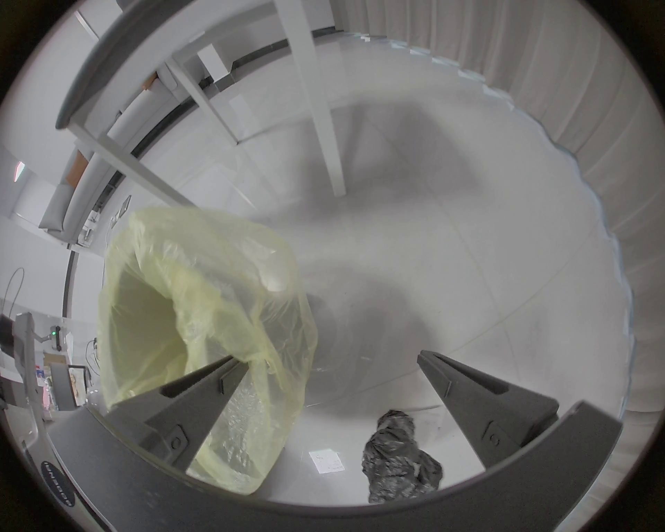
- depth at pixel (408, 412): 10 inches.
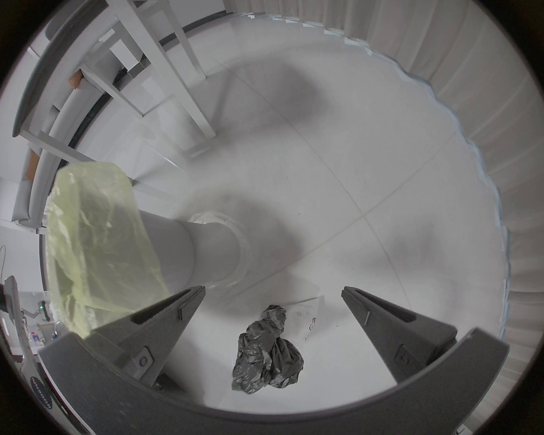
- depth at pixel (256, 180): 13 inches.
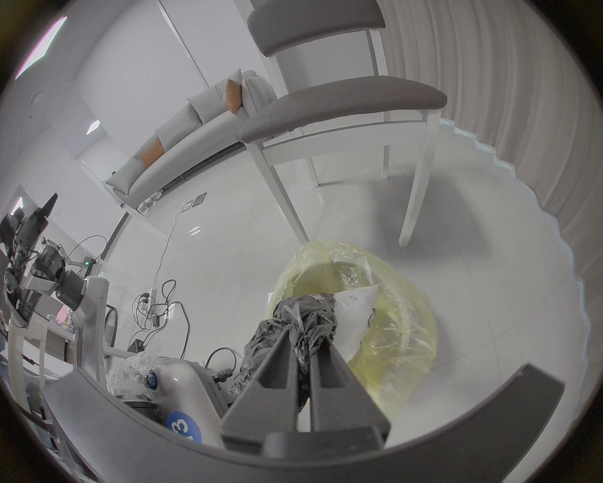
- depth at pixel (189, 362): 12 inches.
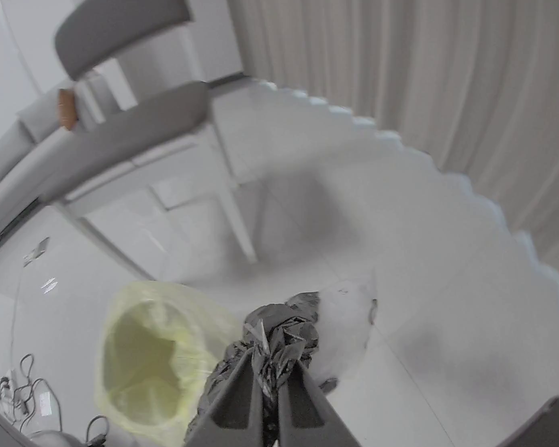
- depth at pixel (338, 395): 15 inches.
